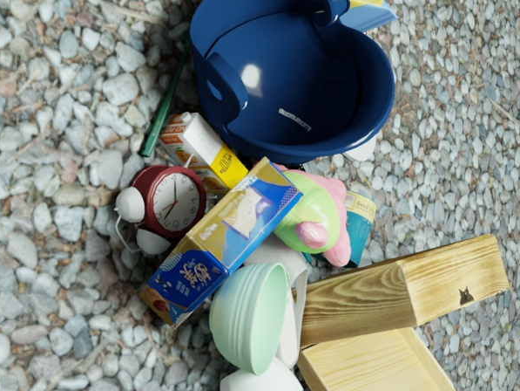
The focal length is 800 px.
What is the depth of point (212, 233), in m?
0.951
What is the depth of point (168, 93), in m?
1.035
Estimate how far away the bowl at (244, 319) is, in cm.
105.3
